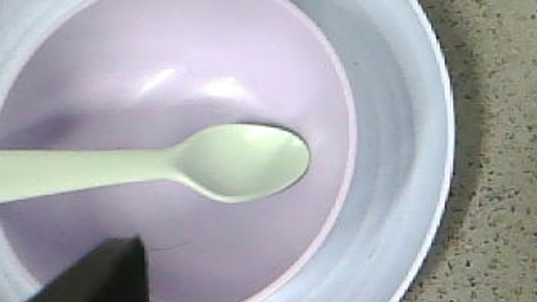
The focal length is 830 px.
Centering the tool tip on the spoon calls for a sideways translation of 5.6 centimeters to the left.
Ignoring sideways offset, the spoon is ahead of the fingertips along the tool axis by 20.1 centimeters.
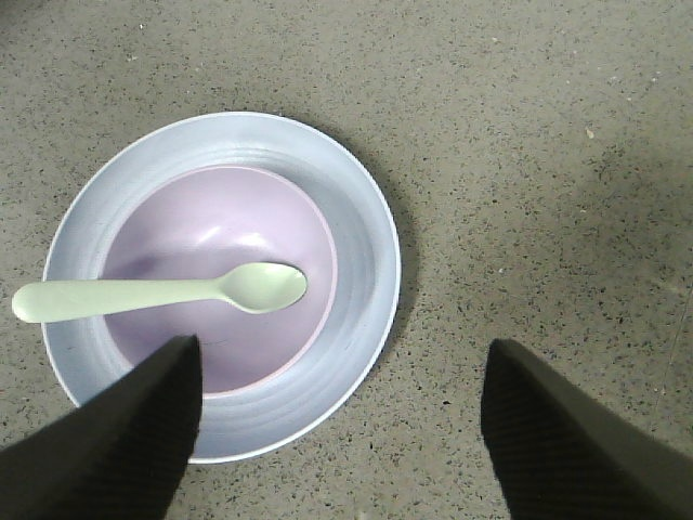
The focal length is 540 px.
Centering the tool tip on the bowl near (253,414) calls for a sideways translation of 5.4 centimeters to the left.
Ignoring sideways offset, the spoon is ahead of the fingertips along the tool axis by 20.2 centimeters.
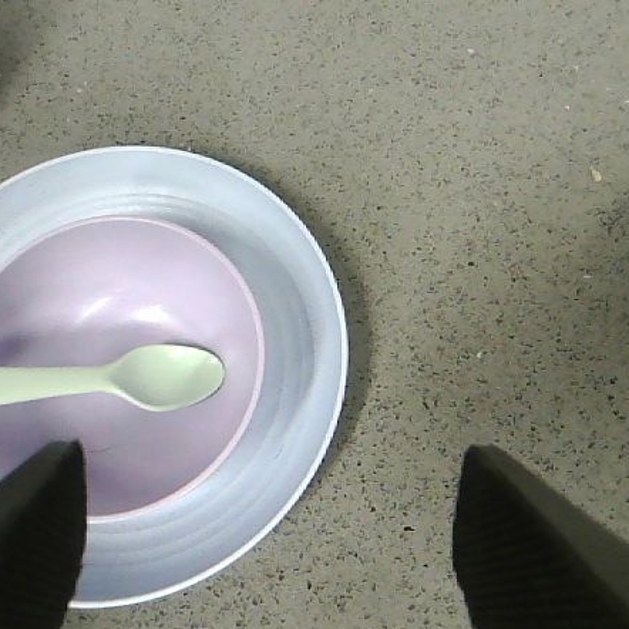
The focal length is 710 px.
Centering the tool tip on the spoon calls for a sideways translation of 5.4 centimeters to the left.
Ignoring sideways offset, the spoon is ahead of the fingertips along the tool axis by 20.1 centimeters.
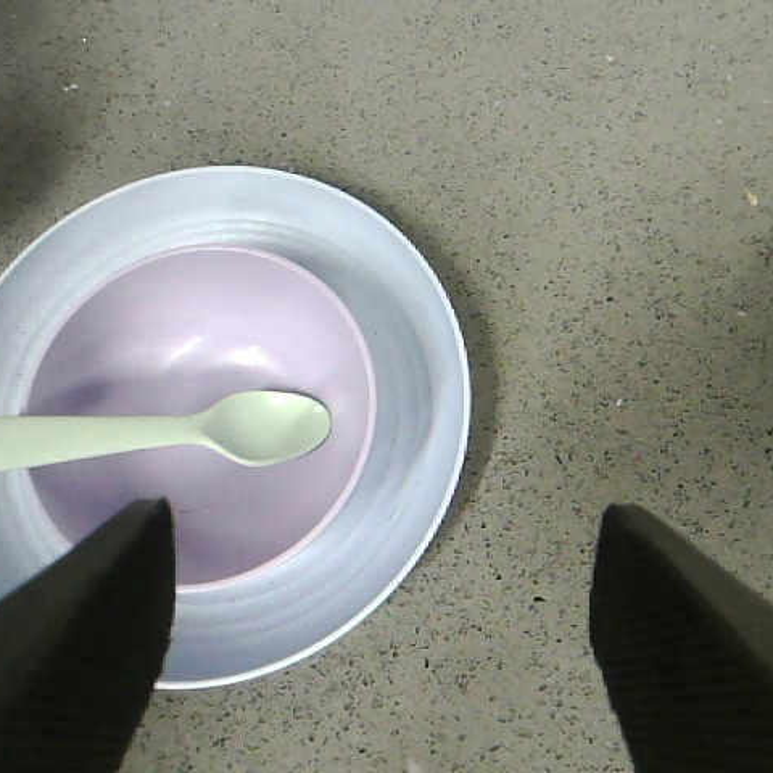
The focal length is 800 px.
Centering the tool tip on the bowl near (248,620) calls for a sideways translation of 5.5 centimeters to the left.
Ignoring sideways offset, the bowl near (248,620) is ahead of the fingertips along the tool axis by 15.7 centimeters.
